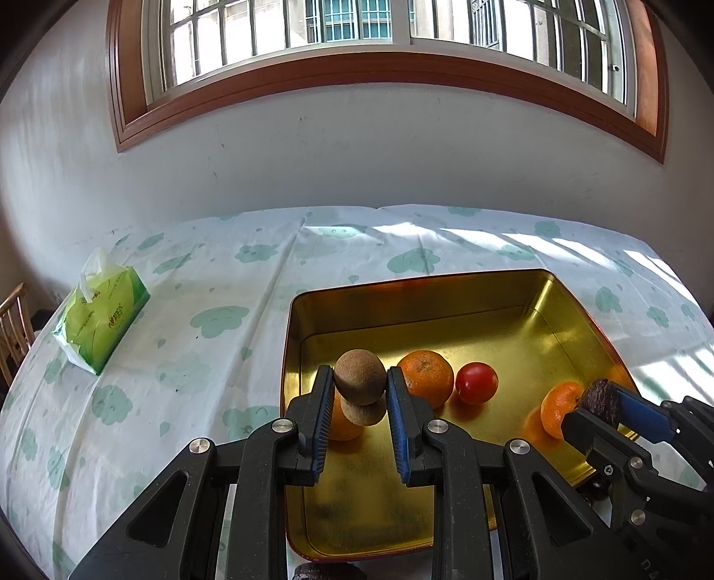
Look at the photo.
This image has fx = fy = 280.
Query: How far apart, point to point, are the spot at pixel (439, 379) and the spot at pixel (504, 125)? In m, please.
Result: Looks like 0.532 m.
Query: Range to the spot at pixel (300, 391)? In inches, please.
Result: I'd say 7.6 in.
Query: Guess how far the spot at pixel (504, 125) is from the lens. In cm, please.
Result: 41.2 cm or so.
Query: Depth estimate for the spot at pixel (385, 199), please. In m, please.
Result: Looks like 0.553 m.
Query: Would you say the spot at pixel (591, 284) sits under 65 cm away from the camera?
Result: Yes.
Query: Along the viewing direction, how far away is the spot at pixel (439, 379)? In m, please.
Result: 0.165 m, roughly.
